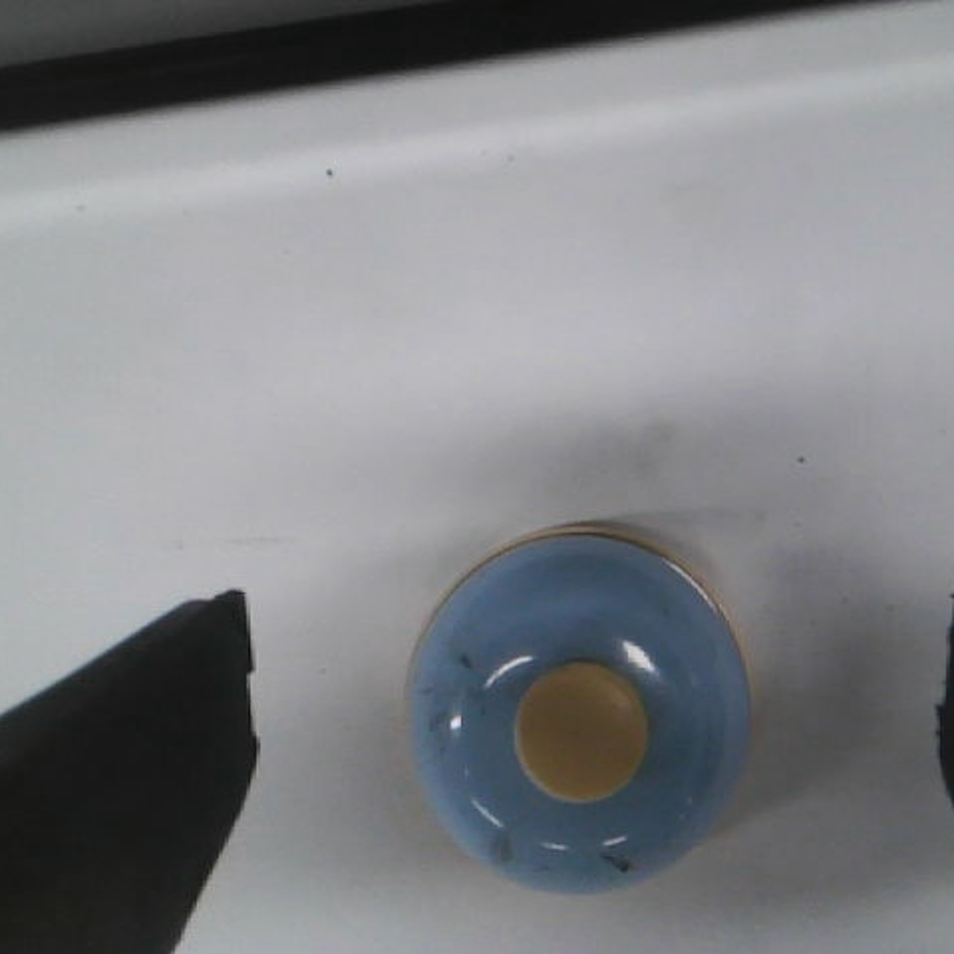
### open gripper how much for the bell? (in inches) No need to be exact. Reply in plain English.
Something like 2in.

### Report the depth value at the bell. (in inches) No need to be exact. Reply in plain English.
Approximately 6in.

